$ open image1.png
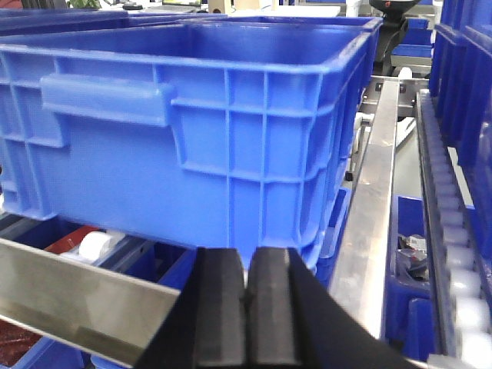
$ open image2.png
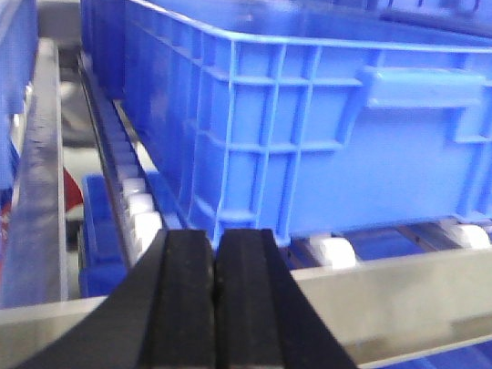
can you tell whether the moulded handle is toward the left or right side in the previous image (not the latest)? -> left
